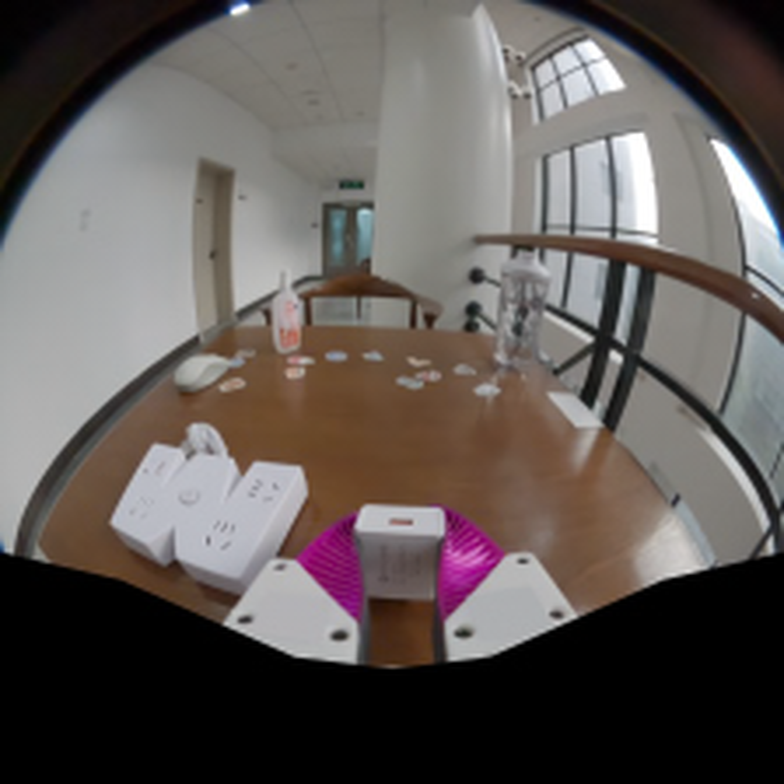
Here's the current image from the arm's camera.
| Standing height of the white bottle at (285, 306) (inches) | 4.9 |
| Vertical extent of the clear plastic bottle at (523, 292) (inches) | 7.7 |
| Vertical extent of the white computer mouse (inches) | 1.5 |
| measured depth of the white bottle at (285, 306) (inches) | 19.7 |
